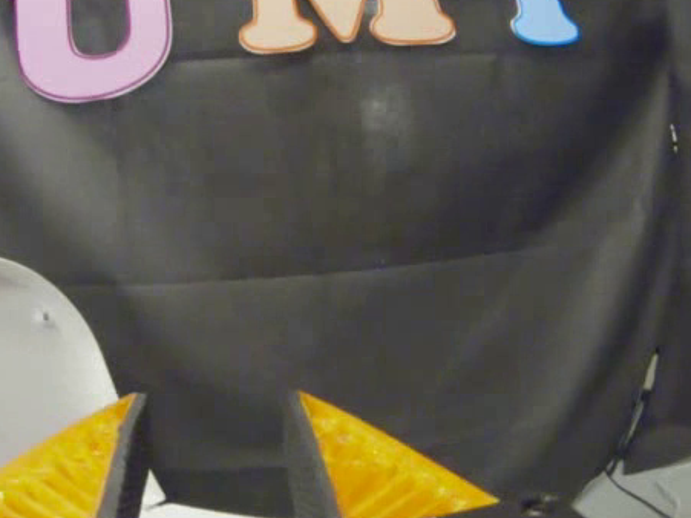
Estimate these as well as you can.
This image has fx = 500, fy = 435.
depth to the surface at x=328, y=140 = 27.3 inches.
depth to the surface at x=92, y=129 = 24.6 inches.
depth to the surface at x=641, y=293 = 34.2 inches.
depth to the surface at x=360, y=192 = 28.3 inches.
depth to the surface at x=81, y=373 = 21.0 inches.
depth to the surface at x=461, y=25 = 27.5 inches.
